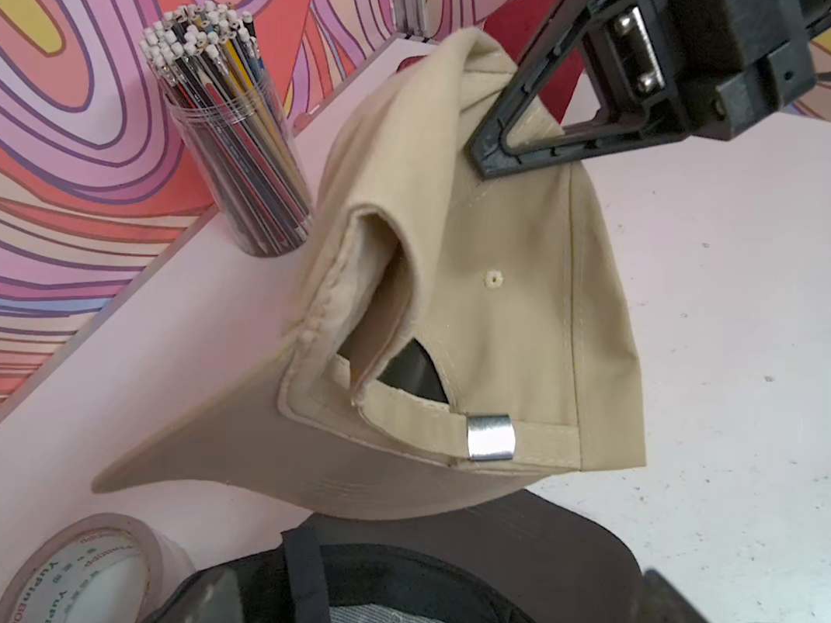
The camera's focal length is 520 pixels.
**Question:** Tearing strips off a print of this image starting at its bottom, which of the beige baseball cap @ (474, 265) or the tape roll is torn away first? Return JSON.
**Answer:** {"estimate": "the tape roll"}

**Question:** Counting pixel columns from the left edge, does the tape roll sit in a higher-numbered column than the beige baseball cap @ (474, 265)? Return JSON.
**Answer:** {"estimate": "no"}

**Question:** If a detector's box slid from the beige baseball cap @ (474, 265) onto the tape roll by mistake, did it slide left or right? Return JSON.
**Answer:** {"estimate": "left"}

